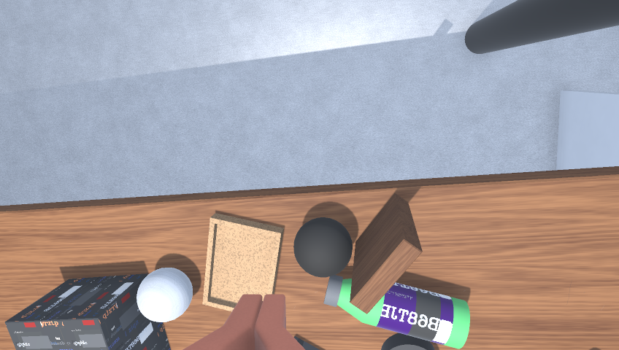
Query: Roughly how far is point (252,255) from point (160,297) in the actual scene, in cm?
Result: roughly 10.0 cm
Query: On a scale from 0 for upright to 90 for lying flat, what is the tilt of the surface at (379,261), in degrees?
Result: roughly 1 deg
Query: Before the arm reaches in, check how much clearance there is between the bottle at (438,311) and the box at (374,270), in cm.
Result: roughly 2.0 cm
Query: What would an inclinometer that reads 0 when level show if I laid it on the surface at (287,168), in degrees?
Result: roughly 0 deg
